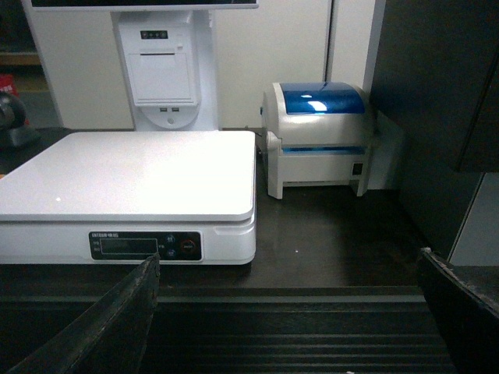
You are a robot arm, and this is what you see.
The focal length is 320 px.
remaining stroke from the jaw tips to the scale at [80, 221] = 0.21 m
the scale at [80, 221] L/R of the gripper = left
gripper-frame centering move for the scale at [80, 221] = left: 0.21 m; down: 0.14 m
